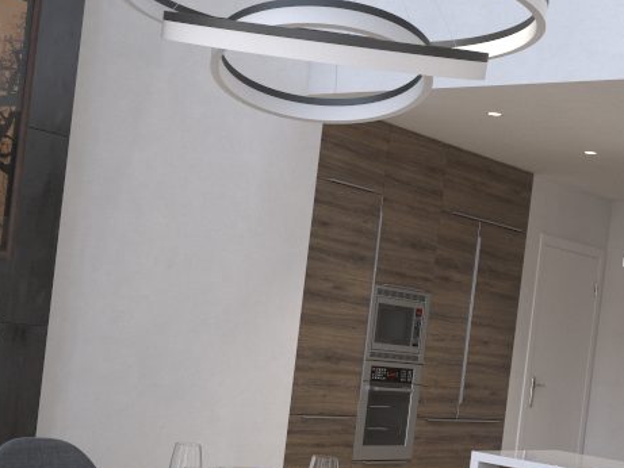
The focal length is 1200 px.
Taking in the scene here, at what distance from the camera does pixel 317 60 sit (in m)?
2.49

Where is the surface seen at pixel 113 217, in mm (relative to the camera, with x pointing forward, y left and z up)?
(5240, 870, 73)

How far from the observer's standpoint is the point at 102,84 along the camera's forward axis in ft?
17.0

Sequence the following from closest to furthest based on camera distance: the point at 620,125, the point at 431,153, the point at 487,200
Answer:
the point at 620,125
the point at 431,153
the point at 487,200

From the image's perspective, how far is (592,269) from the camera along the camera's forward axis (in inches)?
347

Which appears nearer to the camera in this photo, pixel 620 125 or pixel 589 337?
pixel 620 125

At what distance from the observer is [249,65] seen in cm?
589

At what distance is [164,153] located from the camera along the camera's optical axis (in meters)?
5.47

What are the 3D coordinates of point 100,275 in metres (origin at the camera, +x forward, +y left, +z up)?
(5.19, 0.92, -0.18)

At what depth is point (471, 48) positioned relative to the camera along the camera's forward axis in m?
3.17

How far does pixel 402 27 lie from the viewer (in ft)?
8.76

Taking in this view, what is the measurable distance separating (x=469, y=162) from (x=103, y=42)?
2962 mm

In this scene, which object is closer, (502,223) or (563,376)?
(502,223)

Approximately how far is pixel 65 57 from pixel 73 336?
1.21 m

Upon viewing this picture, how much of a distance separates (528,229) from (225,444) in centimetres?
308

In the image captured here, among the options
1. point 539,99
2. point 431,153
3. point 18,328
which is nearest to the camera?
point 18,328

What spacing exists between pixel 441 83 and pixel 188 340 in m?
1.69

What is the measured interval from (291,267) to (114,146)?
52.6 inches

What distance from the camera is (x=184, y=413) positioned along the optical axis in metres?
5.62

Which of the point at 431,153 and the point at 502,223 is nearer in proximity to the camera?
the point at 431,153

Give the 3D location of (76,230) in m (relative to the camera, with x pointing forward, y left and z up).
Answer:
(5.08, 1.00, 0.01)

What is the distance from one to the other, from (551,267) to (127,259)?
389 centimetres

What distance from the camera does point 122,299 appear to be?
17.4 ft
